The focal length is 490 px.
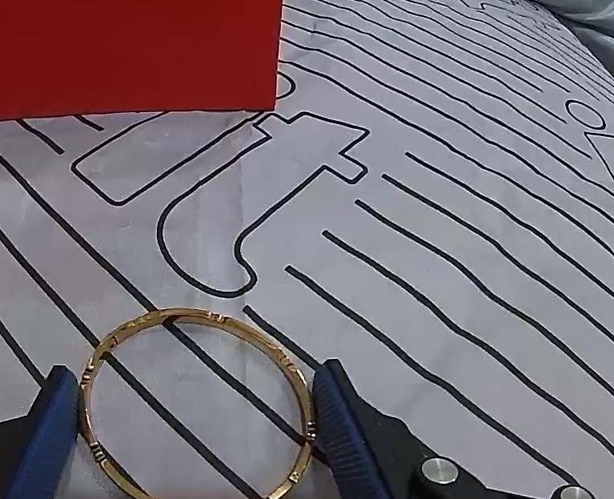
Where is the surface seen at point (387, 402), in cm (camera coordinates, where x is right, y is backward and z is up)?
(2.2, -12.6, -4.0)

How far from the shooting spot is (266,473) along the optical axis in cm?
11.0

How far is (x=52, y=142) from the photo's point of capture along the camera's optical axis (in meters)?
0.168

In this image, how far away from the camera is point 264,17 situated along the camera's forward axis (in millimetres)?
161

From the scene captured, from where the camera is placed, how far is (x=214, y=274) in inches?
5.63

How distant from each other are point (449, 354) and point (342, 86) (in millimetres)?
129

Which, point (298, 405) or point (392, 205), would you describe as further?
point (392, 205)

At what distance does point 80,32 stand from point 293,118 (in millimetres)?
88

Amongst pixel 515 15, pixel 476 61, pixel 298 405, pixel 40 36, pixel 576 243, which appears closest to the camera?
pixel 298 405

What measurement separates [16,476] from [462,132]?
0.200m

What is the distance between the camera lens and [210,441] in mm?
113

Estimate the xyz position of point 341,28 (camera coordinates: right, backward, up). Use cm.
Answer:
(2.3, -25.1, 11.8)

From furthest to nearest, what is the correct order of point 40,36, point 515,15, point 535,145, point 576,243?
point 515,15 > point 535,145 > point 576,243 > point 40,36

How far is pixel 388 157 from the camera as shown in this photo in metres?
0.186

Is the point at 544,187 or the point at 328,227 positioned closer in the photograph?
the point at 328,227

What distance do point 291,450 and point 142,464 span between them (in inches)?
1.44

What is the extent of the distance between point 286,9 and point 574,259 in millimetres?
198

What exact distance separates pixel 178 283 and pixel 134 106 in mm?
85

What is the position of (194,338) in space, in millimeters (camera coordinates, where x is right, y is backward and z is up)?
(-30, -130, -24)

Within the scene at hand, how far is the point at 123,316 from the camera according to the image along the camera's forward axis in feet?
0.426

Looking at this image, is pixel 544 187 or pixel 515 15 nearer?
pixel 544 187

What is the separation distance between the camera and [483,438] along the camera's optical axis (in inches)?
4.82

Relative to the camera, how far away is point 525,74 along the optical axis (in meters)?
0.252
